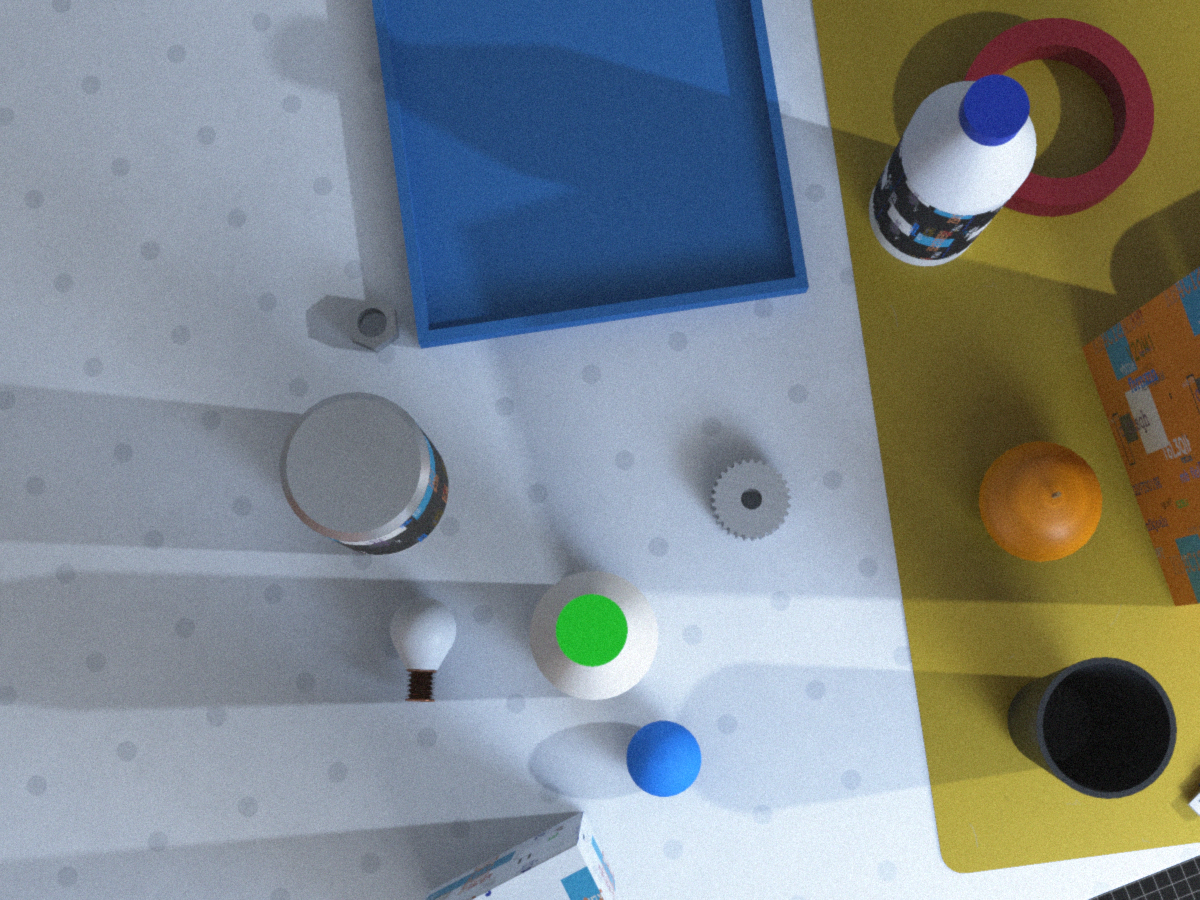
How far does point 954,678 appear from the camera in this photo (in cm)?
96.1

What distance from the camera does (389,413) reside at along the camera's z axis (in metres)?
0.870

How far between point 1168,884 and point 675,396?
1.159 metres

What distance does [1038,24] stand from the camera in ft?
3.221

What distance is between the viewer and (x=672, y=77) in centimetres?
100.2

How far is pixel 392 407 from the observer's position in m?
0.872

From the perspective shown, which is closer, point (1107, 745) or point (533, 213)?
point (1107, 745)

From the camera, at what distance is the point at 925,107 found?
2.825 ft

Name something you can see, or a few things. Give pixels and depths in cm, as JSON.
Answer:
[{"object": "bulb", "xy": [422, 642], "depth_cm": 93.3}, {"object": "bottle", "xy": [953, 169], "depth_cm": 84.5}]

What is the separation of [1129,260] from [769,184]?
0.205 m

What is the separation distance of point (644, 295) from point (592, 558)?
0.488ft

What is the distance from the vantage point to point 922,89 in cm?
100.2

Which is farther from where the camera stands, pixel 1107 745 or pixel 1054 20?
pixel 1054 20

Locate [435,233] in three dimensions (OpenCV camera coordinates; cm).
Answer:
(-9.2, -12.1, 99.1)

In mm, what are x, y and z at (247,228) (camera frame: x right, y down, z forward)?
(-198, -124, 995)

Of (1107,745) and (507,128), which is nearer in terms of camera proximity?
(1107,745)

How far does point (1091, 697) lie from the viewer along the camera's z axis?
0.941 meters

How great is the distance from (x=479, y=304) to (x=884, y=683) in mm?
304
